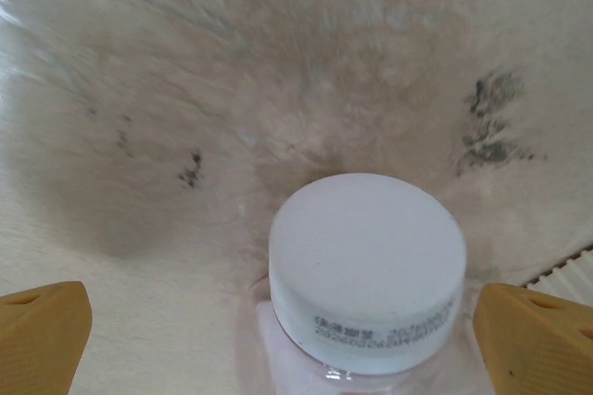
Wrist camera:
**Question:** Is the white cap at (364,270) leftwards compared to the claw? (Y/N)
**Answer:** N

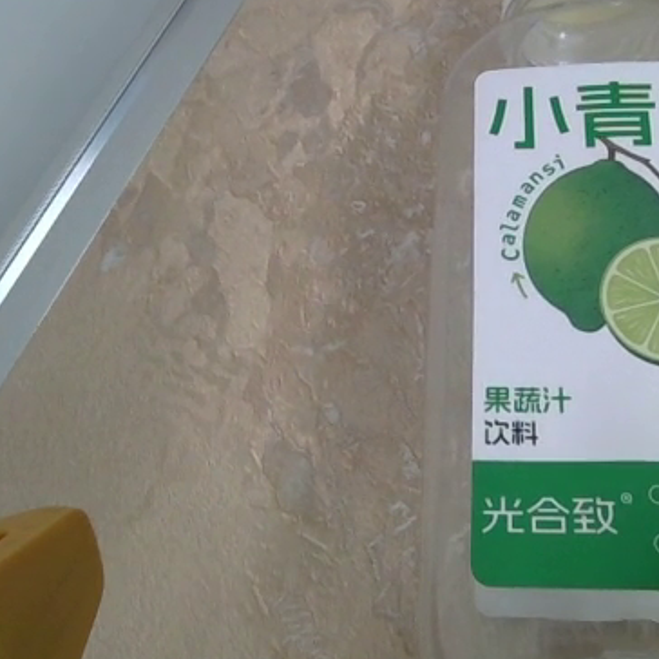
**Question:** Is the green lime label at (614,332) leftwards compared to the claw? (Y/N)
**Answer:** N

